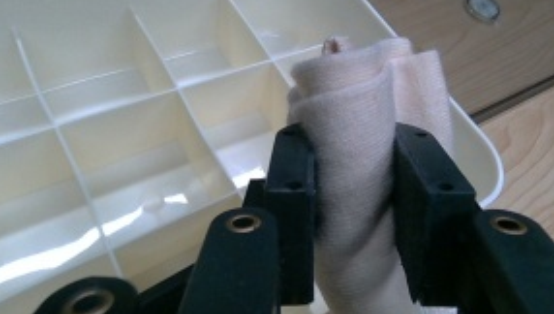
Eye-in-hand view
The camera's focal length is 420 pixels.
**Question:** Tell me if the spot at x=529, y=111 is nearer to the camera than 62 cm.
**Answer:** Yes

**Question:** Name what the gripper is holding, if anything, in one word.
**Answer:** cloth

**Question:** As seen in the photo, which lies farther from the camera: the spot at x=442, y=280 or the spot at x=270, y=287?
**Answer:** The spot at x=442, y=280

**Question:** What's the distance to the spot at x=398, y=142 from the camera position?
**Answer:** Approx. 9.0 cm

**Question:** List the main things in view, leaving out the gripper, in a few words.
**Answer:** divided white tray, rolled pale pink cloth, wooden surface

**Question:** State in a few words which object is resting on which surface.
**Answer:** white tray on wooden surface

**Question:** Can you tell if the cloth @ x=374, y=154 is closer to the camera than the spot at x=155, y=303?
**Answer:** No

